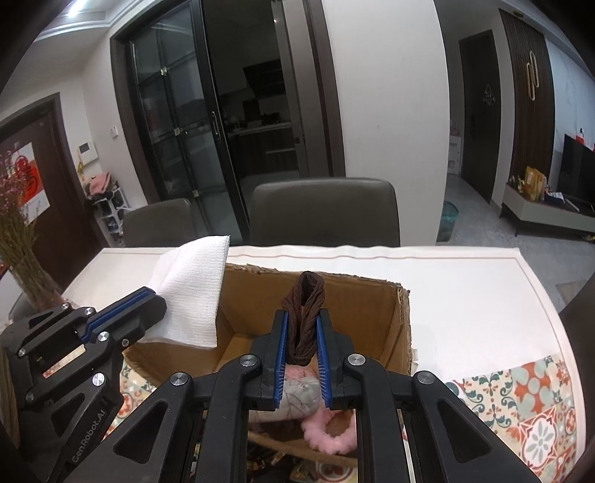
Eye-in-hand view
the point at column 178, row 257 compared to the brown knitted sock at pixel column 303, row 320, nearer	brown knitted sock at pixel column 303, row 320
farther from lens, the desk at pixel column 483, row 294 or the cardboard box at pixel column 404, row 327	desk
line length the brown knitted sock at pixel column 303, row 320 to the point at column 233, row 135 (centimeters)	354.3
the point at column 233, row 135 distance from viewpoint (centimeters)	297.9
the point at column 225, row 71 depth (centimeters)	246.5
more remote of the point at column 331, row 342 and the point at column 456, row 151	point at column 456, row 151
